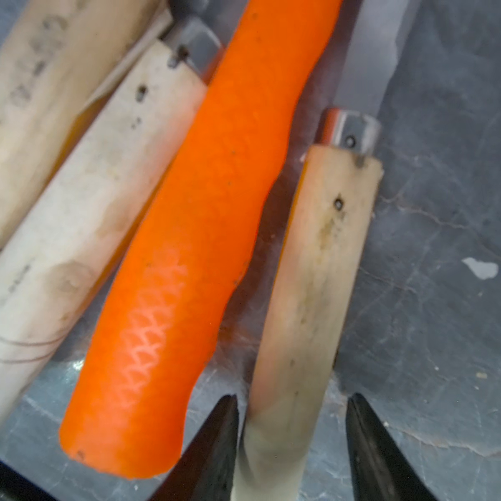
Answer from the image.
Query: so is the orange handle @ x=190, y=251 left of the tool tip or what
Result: Yes
